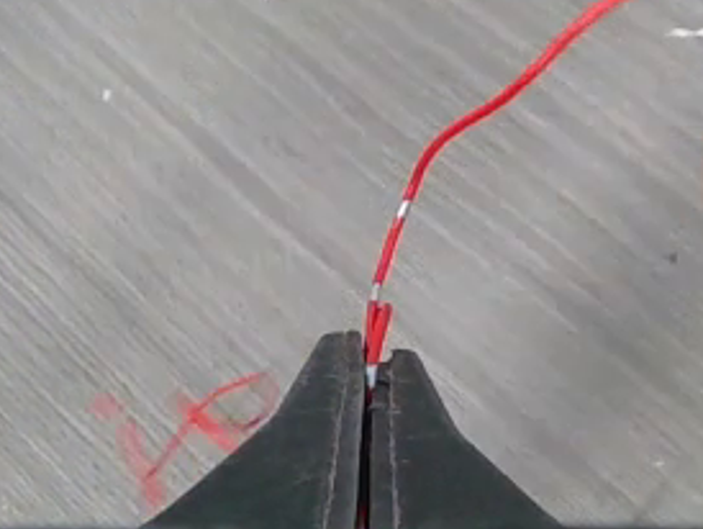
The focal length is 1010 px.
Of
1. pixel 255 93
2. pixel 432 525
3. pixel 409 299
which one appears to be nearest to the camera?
pixel 432 525

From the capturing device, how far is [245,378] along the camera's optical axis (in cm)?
35.6

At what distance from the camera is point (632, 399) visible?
0.326 m

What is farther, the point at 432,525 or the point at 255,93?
the point at 255,93

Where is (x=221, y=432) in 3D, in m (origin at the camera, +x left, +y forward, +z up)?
(0.045, 0.355, -0.059)

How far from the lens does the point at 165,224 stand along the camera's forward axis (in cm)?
37.2

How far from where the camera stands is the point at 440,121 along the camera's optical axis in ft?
1.162

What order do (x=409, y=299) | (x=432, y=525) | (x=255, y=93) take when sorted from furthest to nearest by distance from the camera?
(x=255, y=93) > (x=409, y=299) > (x=432, y=525)

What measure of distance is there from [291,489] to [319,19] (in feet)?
0.986

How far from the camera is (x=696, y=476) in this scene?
318 mm

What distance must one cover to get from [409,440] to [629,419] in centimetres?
23.9

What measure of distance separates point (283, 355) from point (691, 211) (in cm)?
14.7

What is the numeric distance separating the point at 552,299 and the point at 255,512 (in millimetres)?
262

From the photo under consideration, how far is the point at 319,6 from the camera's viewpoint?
0.371 m

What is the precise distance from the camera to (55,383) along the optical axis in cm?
37.2

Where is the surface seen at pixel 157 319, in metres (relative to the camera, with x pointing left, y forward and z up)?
(0.070, 0.367, -0.020)

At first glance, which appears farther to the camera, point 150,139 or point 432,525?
point 150,139

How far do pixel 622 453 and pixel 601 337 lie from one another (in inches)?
1.49

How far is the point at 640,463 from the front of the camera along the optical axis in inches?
12.67

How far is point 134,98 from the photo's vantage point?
38.2 centimetres

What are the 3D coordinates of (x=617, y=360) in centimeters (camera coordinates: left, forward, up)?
(-8.7, 32.8, -3.2)

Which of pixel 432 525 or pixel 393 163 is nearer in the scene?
pixel 432 525

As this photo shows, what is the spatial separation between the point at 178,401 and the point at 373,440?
264mm
